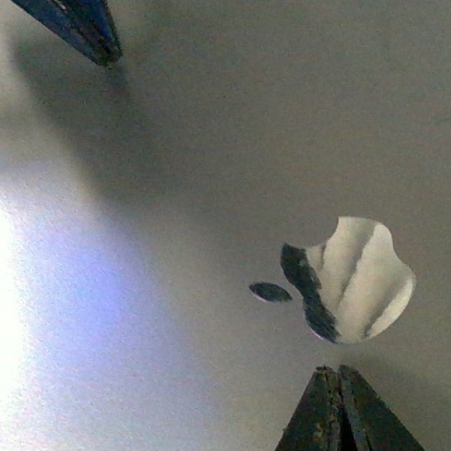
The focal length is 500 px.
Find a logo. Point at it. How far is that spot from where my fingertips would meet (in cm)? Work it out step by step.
Where the fingertips would meet: pixel (320, 382), depth: about 10.0 cm
Logo: pixel (337, 305), depth: about 11.2 cm
Forward = object depth - fingertip depth = 11.2 - 10.0 = 1.2 cm
Right of the fingertips: about 0.5 cm
Down from the fingertips: about -1.5 cm
Total distance = sqrt(forward^2 + right^2 + down^2) = sqrt(1.2^2 + 0.5^2 + (-1.5)^2) = 2.0 cm
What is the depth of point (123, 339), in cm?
10.6
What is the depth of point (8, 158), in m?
0.125
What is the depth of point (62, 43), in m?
0.142
